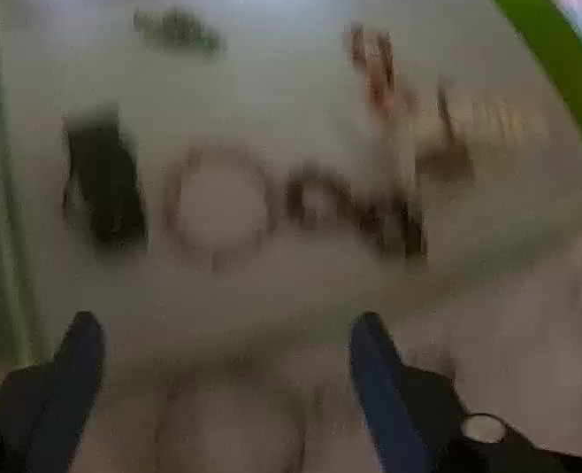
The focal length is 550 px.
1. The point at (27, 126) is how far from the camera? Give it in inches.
9.0 inches
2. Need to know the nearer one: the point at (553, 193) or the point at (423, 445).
The point at (423, 445)
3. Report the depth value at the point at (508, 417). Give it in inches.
9.0 inches
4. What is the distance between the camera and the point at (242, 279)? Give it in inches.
8.9 inches
